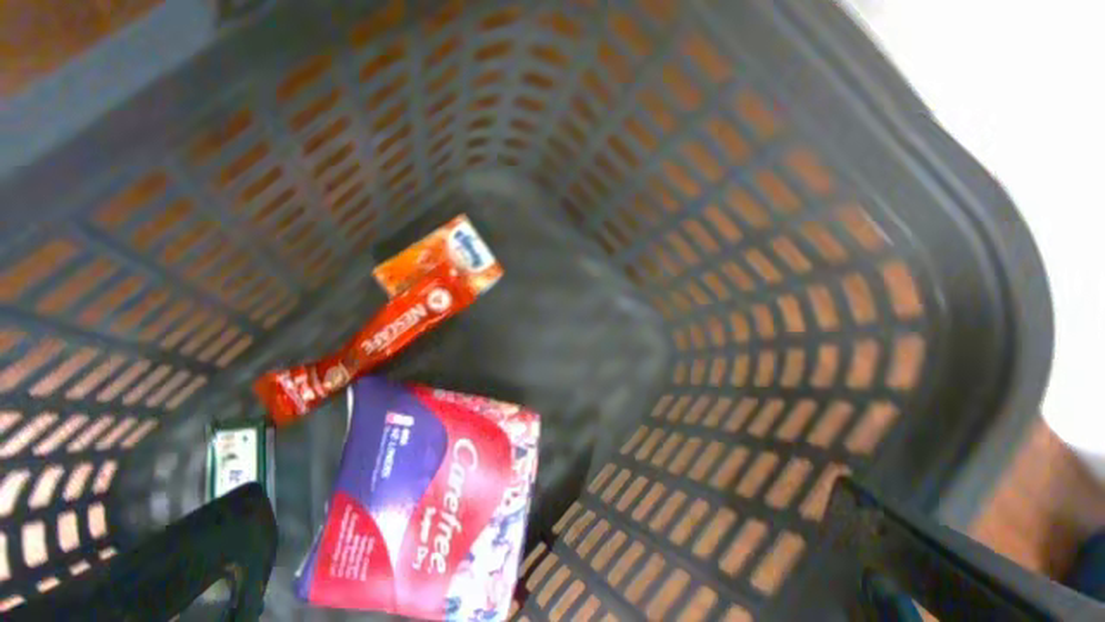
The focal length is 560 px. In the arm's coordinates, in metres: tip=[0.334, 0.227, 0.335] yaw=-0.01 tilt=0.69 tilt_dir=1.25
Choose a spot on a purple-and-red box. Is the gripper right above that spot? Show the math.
Purple-and-red box: pixel (432, 501)
Where the gripper would land: (449, 445)
Gap right in the picture ≈ -0.009 m
Gap up in the picture ≈ -0.032 m
Picture right, in the arm's axes = (cos(yaw), sin(yaw)) = (cos(-0.01), sin(-0.01)) = (1.000, -0.010)
Picture up, in the arm's axes = (-sin(yaw), cos(yaw)) = (0.010, 1.000)
Move = gap right × picture right + gap up × picture up = -0.009 × (1.000, -0.010) + (-0.032) × (0.010, 1.000) = (-0.009, -0.032) m
New position = tip + move = (0.334, 0.227) + (-0.009, -0.032) = (0.325, 0.195) m
Length of the move = √((-0.009)² + (-0.032)²) = 0.033 m
Lined up (within 0.02 m)? 0.033 ≥ 0.02, so no
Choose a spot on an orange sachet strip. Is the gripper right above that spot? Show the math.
Orange sachet strip: pixel (389, 320)
Where the gripper would land: (449, 445)
Gap right in the picture ≈ -0.041 m
Gap up in the picture ≈ 0.079 m
Picture right, in the arm's axes = (cos(yaw), sin(yaw)) = (cos(-0.01), sin(-0.01)) = (1.000, -0.010)
Picture up, in the arm's axes = (-sin(yaw), cos(yaw)) = (0.010, 1.000)
Move = gap right × picture right + gap up × picture up = -0.041 × (1.000, -0.010) + 0.079 × (0.010, 1.000) = (-0.040, 0.079) m
New position = tip + move = (0.334, 0.227) + (-0.040, 0.079) = (0.294, 0.306) m
Length of the move = √((-0.040)² + 0.079²) = 0.089 m
Lined up (within 0.02 m)? 0.089 ≥ 0.02, so no
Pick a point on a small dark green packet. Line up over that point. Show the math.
Small dark green packet: pixel (233, 458)
Where the gripper would land: (449, 445)
Gap right in the picture ≈ -0.128 m
Gap up in the picture ≈ -0.009 m
Picture right, in the arm's axes = (cos(yaw), sin(yaw)) = (cos(-0.01), sin(-0.01)) = (1.000, -0.010)
Picture up, in the arm's axes = (-sin(yaw), cos(yaw)) = (0.010, 1.000)
Move = gap right × picture right + gap up × picture up = -0.128 × (1.000, -0.010) + (-0.009) × (0.010, 1.000) = (-0.128, -0.008) m
New position = tip + move = (0.334, 0.227) + (-0.128, -0.008) = (0.206, 0.219) m
Length of the move = √((-0.128)² + (-0.008)²) = 0.128 m
Lined up already (within 0.02 m)? 0.128 ≥ 0.02, so no
